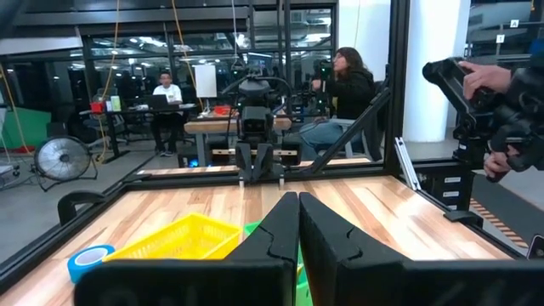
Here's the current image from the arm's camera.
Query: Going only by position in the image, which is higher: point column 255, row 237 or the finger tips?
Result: the finger tips
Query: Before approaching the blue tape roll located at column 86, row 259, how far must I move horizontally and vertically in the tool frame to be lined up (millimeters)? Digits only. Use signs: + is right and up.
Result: -287, -225
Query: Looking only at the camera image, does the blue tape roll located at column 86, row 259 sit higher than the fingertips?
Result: no
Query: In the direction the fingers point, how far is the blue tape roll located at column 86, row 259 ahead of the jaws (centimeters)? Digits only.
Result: 23
